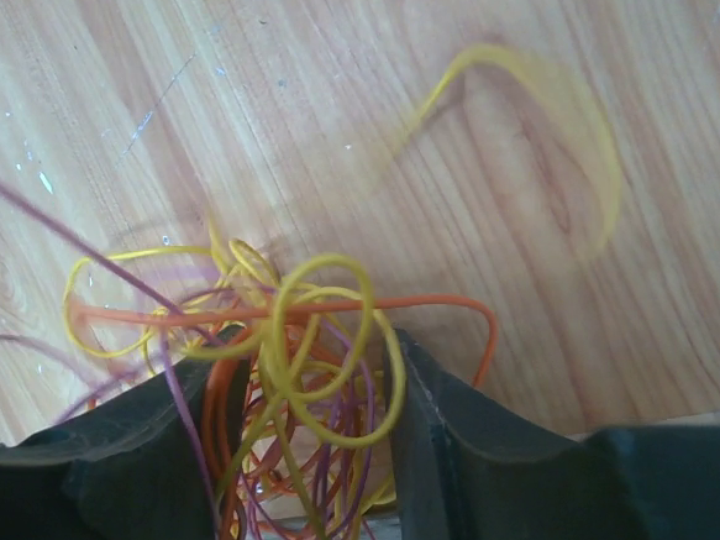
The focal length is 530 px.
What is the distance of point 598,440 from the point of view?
34 millimetres

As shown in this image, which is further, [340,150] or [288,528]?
[288,528]

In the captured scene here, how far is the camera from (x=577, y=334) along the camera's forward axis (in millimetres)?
134

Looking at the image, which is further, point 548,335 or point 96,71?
point 96,71

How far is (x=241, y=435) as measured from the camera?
131 millimetres

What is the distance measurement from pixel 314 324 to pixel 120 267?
83 mm

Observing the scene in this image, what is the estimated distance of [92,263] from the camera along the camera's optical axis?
0.185 m

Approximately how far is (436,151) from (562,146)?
0.029 m

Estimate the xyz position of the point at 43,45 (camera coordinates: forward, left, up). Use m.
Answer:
(0.168, 0.103, 0.073)

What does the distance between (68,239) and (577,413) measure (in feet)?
0.574

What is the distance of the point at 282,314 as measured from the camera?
0.443ft

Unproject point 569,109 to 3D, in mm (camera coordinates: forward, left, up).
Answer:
(123, -48, 36)

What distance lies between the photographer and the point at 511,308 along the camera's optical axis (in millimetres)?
139

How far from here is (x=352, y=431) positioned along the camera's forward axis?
0.149 meters

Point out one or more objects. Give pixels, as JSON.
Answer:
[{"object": "purple strand", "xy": [19, 203]}]

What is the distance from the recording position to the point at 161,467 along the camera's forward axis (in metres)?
0.075

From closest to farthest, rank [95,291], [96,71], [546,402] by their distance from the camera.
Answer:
[546,402]
[96,71]
[95,291]
